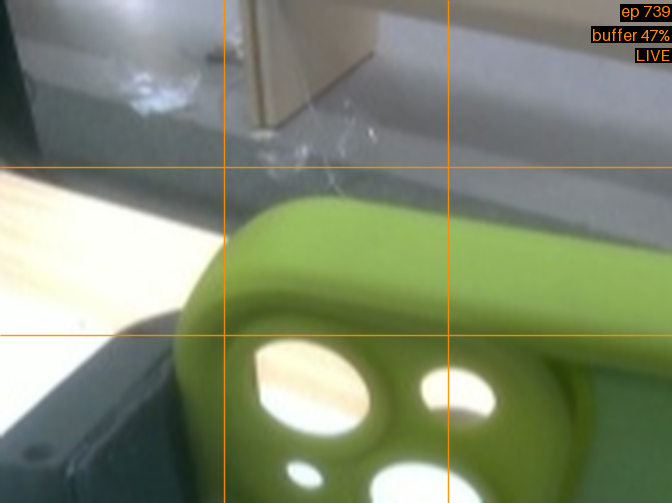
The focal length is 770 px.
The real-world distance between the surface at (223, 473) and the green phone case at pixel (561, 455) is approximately four centimetres.
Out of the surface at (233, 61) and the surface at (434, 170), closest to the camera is the surface at (434, 170).
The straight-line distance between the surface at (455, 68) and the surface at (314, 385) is one hundred ninety-three centimetres.
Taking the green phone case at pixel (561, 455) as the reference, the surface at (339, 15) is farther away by one hundred eighty-seven centimetres.
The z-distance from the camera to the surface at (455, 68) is two hundred twelve centimetres.
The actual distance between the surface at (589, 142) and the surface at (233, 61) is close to ninety-six centimetres.
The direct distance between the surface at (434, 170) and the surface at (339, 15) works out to fifty-three centimetres.
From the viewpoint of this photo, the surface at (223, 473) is nine centimetres away.
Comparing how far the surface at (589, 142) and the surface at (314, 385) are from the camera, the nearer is the surface at (314, 385).
